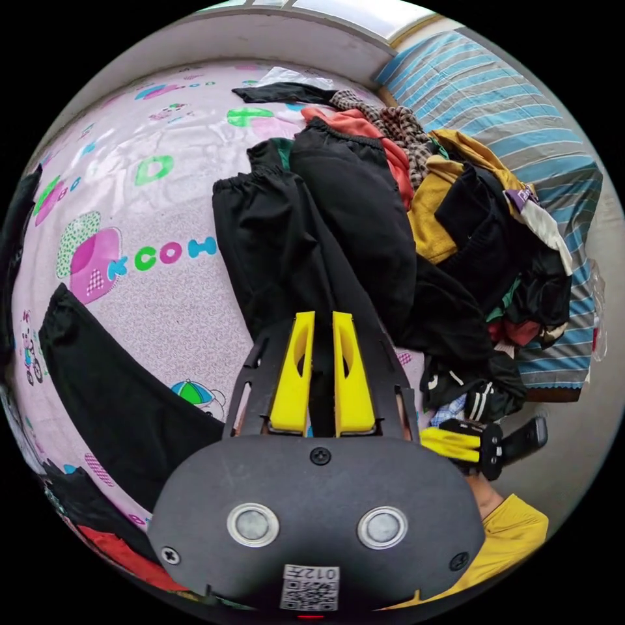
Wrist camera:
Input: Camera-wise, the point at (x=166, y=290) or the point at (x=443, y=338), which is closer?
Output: the point at (x=166, y=290)
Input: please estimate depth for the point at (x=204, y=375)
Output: 22.6 cm
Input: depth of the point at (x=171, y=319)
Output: 21.9 cm
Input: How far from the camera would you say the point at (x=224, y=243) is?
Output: 24.3 cm
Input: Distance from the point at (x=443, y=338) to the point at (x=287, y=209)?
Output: 46.0 cm
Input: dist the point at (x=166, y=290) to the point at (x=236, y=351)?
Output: 14.2 cm
